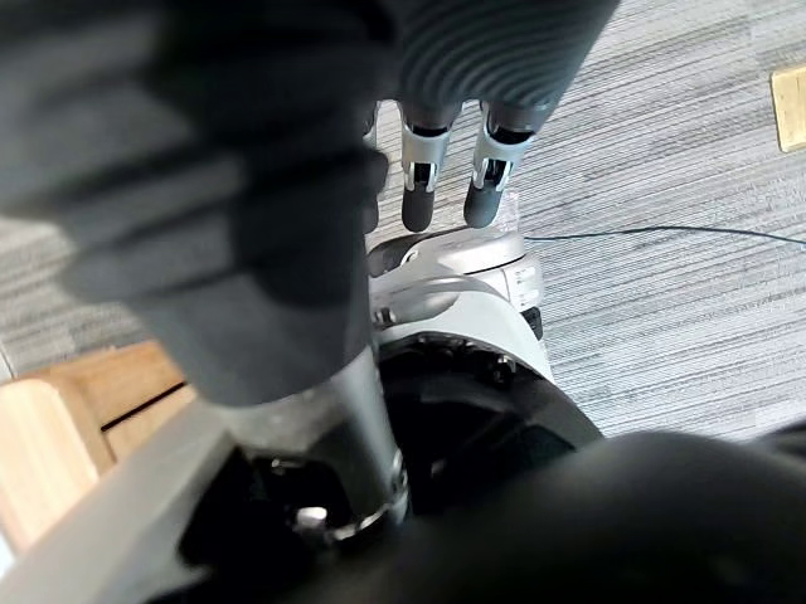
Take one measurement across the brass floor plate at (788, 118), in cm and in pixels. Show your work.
Real size ≈ 12.3 cm
Edge pixels: (788, 68), (788, 151)
Apparent size = 151 − 68 = 83 px
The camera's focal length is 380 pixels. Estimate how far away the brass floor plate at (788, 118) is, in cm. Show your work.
Distance = focal length × real size / apparent size = 380 × 12.3 / 83 = 56.3 cm
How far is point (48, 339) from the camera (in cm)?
73.6
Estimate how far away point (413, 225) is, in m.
0.211
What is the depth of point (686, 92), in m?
0.570
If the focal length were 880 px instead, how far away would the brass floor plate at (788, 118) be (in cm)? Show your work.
Distance = focal length × real size / apparent size = 880 × 12.3 / 83 = 130.4 cm
